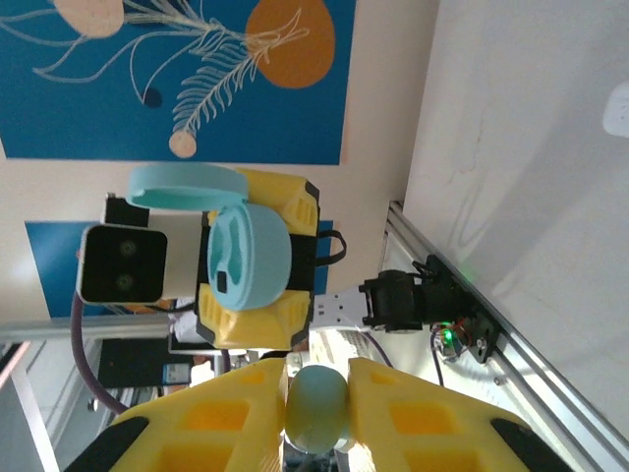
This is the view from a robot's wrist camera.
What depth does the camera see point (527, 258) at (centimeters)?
45.0 centimeters.
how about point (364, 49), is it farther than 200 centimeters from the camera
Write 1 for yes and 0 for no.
0
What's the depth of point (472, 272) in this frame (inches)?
22.0 inches.
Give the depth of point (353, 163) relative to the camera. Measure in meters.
0.798 meters.
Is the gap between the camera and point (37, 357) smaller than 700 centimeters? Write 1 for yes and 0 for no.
1
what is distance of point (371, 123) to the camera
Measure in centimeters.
76.8 centimeters.
